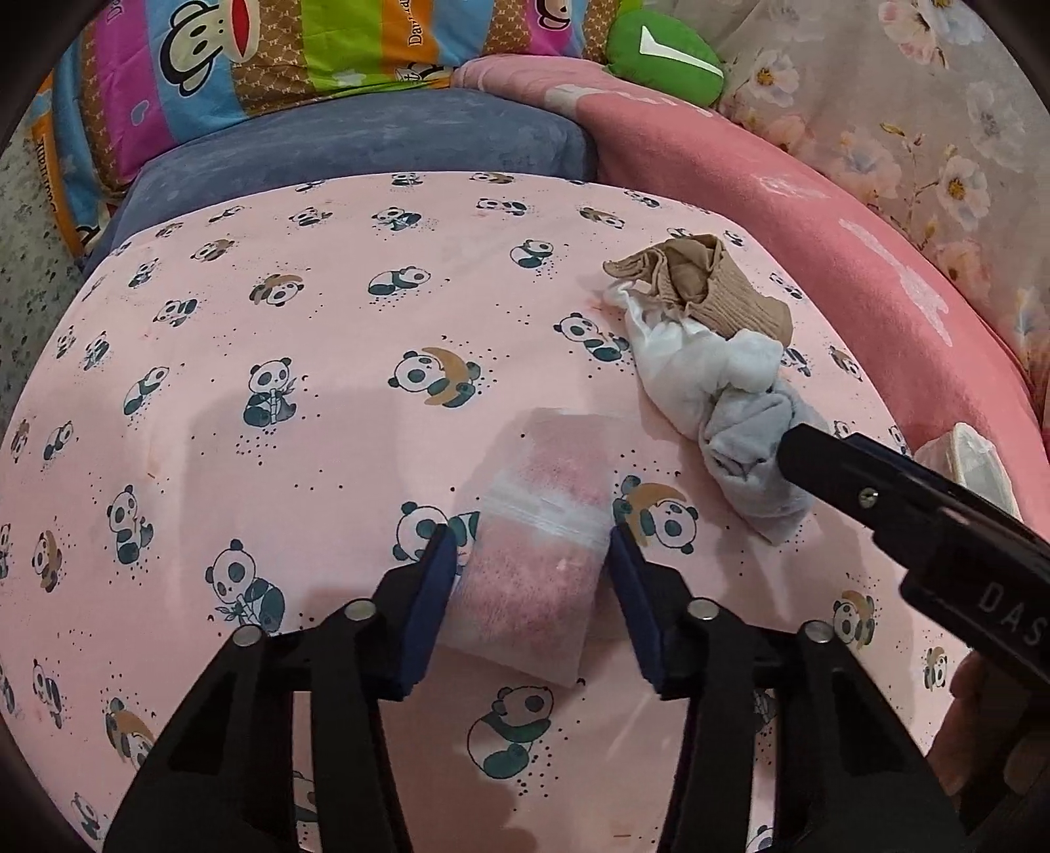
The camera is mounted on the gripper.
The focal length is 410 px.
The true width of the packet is 40 millimetres.
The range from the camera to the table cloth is 131 millimetres.
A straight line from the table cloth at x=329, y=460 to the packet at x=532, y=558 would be 79 millimetres long.
